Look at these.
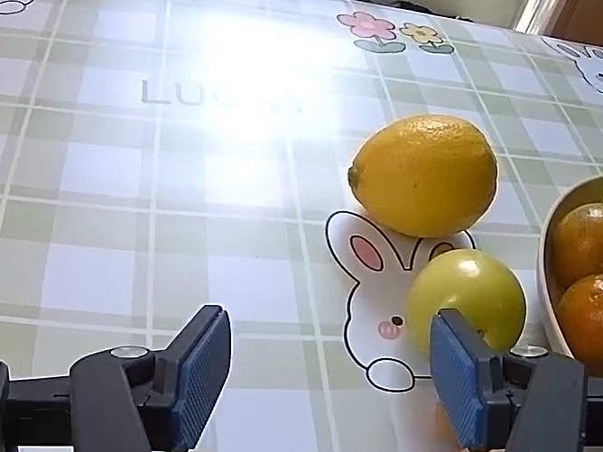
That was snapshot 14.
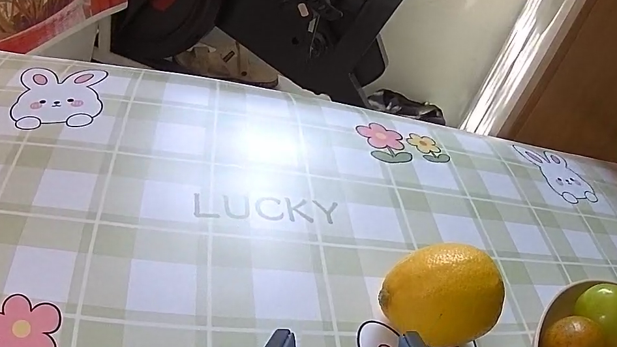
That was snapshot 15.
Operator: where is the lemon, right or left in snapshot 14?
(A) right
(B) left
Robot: A
